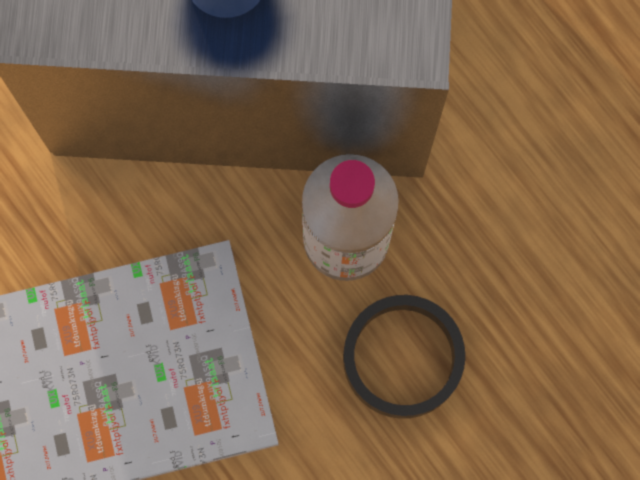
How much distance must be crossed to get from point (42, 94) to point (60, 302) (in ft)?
0.636

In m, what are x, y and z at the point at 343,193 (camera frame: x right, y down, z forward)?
(0.016, -0.031, 1.006)

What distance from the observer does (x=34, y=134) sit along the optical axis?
47.45 inches

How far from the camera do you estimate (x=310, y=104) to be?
1.022 meters

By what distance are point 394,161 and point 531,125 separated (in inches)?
5.02

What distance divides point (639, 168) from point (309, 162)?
262 millimetres

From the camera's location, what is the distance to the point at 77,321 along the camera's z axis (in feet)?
3.807

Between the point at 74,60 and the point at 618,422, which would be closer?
the point at 74,60

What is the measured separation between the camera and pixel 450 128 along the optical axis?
1.208 meters

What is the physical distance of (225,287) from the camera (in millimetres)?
1166

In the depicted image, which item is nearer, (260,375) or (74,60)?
(74,60)

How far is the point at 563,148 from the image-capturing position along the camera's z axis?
1205mm

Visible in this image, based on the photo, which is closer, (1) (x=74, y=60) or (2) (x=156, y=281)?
(1) (x=74, y=60)

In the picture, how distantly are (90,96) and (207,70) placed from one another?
0.345 ft

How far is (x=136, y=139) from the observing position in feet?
3.735

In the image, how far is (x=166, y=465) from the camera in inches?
44.83

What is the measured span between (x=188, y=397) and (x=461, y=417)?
20.9 centimetres

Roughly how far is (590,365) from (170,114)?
0.378m

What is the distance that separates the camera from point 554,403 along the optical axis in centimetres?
116.4

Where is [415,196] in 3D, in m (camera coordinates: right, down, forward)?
(0.075, -0.034, 1.197)

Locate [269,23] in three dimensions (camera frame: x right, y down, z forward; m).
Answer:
(-0.033, -0.140, 0.981)
